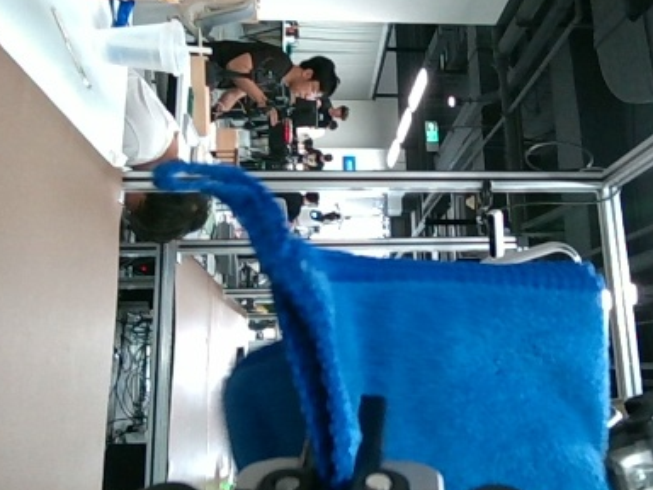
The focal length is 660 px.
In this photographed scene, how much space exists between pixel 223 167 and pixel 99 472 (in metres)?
1.408

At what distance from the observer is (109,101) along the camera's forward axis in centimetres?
145.9

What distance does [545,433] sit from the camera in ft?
0.567

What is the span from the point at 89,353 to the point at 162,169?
1290 millimetres

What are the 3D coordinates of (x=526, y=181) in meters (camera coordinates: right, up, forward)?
(0.438, 0.140, 1.407)

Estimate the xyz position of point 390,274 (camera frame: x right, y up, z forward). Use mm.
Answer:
(19, -8, 190)

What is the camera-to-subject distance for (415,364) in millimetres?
178

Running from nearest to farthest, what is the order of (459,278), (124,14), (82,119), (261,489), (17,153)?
(261,489) → (459,278) → (17,153) → (82,119) → (124,14)

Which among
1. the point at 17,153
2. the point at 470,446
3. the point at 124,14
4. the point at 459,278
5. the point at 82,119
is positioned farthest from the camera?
the point at 124,14

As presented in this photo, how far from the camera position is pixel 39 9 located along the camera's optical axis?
42.76 inches

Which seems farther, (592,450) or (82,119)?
(82,119)

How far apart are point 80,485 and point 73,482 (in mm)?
35

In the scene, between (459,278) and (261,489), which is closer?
(261,489)

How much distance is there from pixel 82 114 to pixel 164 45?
0.241 meters

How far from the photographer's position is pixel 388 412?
170 millimetres

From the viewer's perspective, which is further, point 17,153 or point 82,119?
point 82,119

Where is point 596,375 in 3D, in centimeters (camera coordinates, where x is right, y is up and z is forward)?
(7.7, -3.7, 18.3)

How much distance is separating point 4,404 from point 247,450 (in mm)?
912

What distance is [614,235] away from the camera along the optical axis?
4.766 ft

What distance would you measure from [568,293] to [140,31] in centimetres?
138.4

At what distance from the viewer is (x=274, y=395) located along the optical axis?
0.182 meters

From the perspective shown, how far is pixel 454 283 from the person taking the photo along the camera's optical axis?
191 mm

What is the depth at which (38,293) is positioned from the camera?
109.1cm
